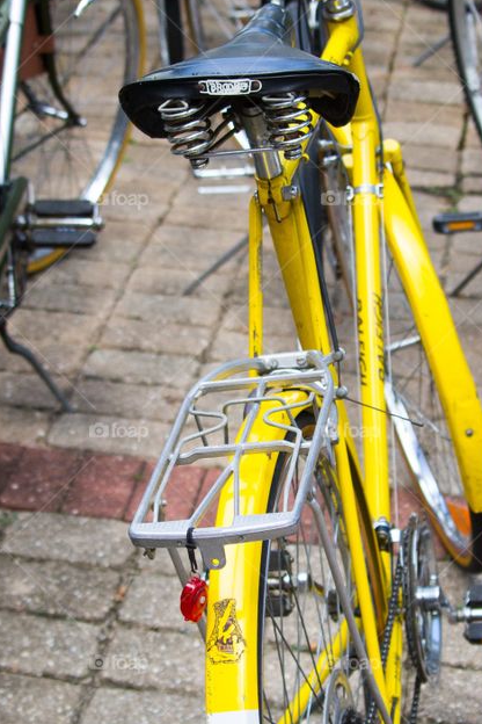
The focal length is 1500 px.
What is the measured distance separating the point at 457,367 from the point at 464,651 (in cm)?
69

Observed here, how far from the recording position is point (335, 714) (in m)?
2.25

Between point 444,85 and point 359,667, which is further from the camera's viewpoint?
point 444,85

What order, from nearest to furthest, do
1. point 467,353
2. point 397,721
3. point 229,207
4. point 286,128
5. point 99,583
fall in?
point 286,128 < point 397,721 < point 99,583 < point 467,353 < point 229,207

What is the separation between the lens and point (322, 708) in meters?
2.19

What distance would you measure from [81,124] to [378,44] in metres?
1.81

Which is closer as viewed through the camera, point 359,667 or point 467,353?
point 359,667

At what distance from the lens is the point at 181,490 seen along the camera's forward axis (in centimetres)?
387

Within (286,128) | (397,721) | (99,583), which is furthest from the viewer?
(99,583)

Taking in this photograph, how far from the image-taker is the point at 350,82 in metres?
2.06

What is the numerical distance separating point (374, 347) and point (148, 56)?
347 centimetres

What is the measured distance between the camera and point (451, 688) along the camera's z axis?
3.24m

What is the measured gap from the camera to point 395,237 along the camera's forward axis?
10.0 feet

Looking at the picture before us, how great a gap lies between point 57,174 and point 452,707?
2.55 metres

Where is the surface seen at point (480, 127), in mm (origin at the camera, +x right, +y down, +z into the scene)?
(821, -805, 5148)

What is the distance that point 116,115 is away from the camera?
208 inches

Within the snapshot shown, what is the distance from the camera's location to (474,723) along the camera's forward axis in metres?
3.14

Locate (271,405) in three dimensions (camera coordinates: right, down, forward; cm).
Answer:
(4, 6, 207)

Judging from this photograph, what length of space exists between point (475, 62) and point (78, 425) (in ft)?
6.97

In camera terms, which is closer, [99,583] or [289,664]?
[289,664]

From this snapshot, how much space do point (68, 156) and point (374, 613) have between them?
299cm

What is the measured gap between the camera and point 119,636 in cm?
339

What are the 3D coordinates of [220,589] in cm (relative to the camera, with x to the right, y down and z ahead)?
(-3, 28, 187)
